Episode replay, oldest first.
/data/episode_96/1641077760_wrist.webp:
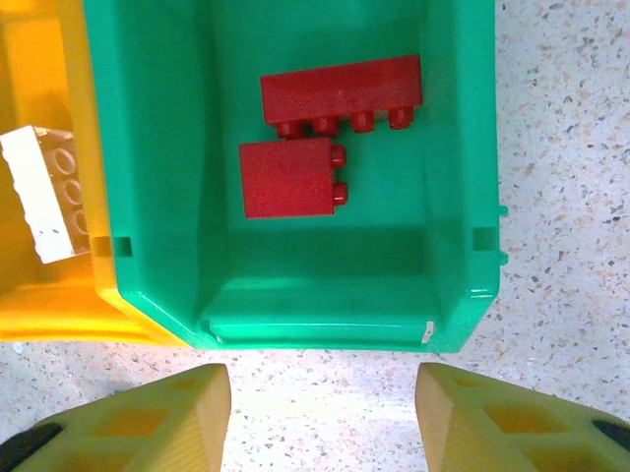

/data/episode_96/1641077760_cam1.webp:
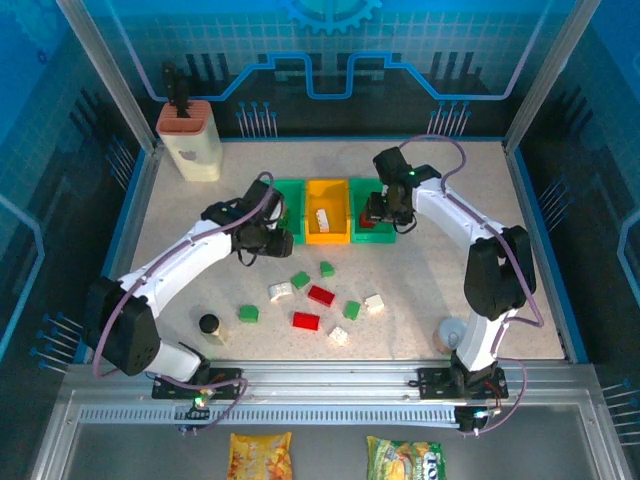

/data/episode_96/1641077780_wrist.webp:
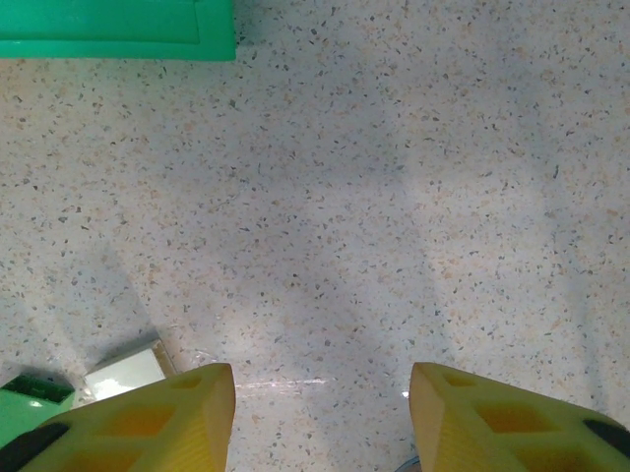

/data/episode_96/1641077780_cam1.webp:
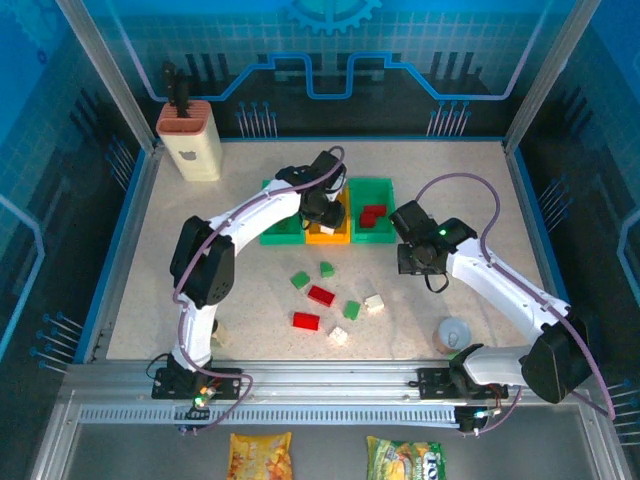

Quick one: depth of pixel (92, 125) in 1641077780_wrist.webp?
0.203 m
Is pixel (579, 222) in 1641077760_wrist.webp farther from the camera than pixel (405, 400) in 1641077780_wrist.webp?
no
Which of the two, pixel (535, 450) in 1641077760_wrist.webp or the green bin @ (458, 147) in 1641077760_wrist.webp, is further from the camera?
the green bin @ (458, 147) in 1641077760_wrist.webp
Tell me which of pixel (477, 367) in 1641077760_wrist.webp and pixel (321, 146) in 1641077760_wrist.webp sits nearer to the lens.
pixel (321, 146) in 1641077760_wrist.webp
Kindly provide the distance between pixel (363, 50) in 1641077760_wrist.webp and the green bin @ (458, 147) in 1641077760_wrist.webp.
0.093 m
